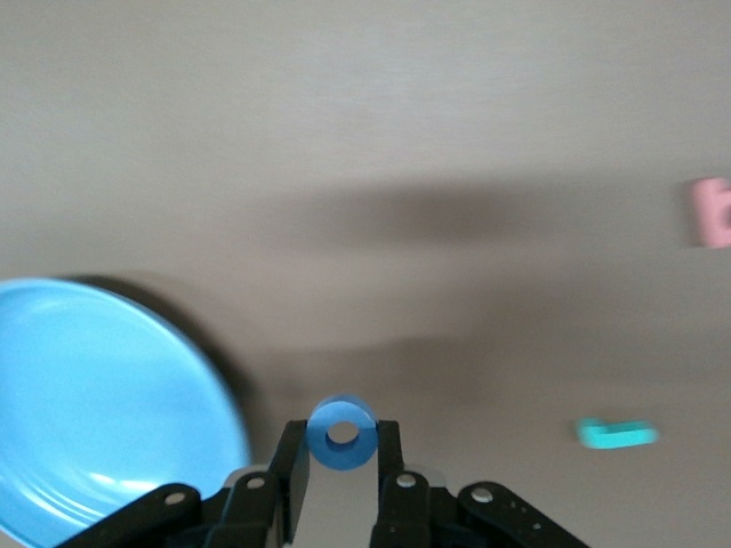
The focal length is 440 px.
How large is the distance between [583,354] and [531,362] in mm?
26

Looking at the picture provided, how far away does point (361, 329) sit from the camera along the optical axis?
238 mm

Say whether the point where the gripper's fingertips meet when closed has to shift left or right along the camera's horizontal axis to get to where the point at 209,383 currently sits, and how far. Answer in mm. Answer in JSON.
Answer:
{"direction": "left", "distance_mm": 75}

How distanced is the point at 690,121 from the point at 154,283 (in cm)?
27.4

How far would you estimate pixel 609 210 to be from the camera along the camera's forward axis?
20.5 centimetres

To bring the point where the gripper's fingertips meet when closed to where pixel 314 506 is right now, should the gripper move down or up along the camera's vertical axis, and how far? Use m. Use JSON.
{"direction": "down", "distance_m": 0.081}

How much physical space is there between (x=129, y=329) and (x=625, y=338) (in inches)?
10.43

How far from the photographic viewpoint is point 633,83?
0.617 feet

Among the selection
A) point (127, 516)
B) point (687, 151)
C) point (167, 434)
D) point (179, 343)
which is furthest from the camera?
point (167, 434)

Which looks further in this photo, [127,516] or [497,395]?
[497,395]

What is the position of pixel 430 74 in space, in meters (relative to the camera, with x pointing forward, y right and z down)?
(0.197, 0.027, -0.091)

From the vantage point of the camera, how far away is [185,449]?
26.6cm

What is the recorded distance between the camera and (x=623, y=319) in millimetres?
219

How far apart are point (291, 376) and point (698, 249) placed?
0.704ft

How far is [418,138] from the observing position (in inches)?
8.12

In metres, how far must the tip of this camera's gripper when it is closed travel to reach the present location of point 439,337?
0.09

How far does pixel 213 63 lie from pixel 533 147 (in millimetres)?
154

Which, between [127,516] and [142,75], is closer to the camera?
[127,516]

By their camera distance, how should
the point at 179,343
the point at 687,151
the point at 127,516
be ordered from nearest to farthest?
the point at 127,516
the point at 687,151
the point at 179,343

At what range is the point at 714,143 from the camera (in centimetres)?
19.1

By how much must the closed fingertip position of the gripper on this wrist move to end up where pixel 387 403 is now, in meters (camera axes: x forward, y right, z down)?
(0.085, 0.021, 0.008)

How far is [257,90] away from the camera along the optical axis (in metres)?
0.21

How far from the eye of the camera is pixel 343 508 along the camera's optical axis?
275mm

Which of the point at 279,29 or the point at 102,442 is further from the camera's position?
the point at 102,442

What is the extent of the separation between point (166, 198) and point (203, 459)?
0.15 m

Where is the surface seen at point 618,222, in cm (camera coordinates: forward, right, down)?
(20.6, 11.7, -2.7)

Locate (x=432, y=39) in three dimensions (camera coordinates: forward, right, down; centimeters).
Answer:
(19.3, 2.8, -10.5)
